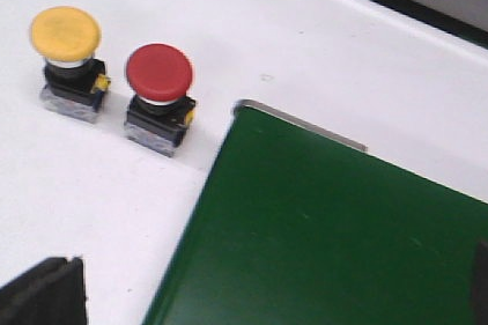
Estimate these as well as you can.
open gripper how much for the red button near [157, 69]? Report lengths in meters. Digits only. 0.038
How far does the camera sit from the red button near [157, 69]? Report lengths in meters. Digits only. 0.324
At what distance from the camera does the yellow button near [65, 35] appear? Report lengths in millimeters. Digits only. 323
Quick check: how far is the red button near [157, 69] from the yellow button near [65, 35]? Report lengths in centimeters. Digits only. 5.5
